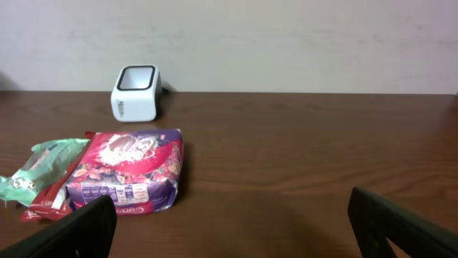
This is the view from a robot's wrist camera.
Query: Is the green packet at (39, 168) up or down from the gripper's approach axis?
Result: Down.
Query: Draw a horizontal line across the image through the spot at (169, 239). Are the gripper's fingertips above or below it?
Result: Above.
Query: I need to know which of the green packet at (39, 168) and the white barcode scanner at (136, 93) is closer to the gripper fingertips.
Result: The green packet.
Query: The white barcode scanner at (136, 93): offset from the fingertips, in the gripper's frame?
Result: 7.2 inches left / 2.3 inches down / 14.7 inches forward.
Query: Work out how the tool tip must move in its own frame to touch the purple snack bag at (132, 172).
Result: 4.4 inches left / 3.6 inches down / 6.1 inches forward.
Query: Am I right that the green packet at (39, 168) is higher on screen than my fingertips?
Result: Yes.
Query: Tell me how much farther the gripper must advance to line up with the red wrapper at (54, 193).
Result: 5.8 inches.
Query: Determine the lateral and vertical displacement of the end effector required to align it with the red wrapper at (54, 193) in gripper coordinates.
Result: 8.3 inches left / 4.6 inches down.
